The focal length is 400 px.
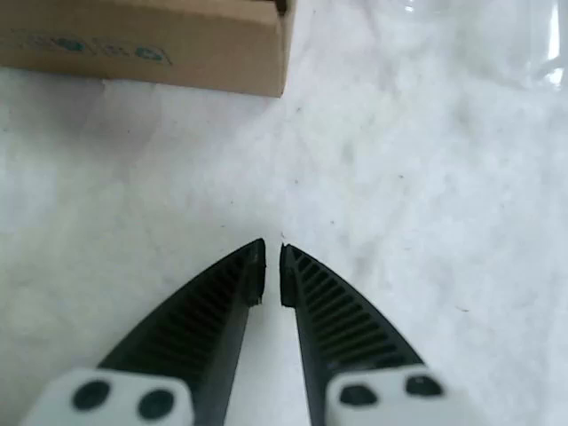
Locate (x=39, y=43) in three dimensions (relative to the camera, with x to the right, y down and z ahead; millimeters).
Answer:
(-72, -49, 122)

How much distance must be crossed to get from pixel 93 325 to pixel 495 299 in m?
0.138

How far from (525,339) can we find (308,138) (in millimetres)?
100

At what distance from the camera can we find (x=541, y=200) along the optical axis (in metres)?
0.140

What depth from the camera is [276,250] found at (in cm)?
14.2

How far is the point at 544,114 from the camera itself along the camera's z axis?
145mm

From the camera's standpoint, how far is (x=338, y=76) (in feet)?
0.485

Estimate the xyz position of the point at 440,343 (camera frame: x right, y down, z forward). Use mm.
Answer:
(54, 46, 137)

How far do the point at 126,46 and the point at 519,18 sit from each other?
136 mm

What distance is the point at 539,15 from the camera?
0.145 m

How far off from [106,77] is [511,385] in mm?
177

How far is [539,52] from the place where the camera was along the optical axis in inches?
5.71

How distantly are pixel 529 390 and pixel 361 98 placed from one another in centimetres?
11.4

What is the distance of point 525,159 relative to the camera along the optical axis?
14.3 cm

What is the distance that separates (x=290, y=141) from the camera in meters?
0.144

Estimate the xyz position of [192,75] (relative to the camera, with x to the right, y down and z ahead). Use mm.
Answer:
(-29, -44, 135)

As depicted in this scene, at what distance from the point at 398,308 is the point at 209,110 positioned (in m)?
0.097

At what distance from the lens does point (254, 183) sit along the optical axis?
143 millimetres
